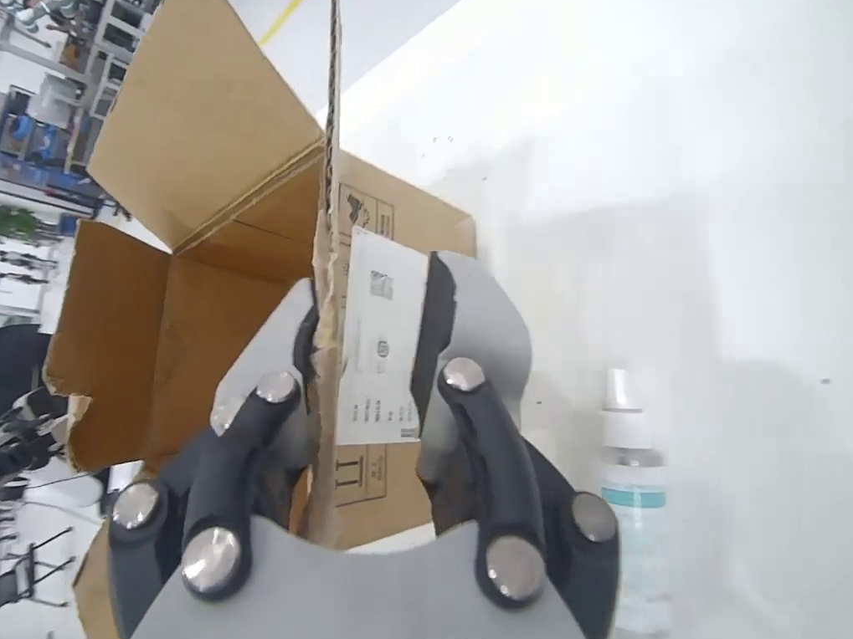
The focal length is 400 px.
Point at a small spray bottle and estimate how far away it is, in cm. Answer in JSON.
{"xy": [631, 467], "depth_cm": 21.2}
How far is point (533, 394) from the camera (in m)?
0.285
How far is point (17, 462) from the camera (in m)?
0.329
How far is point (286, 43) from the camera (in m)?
2.210
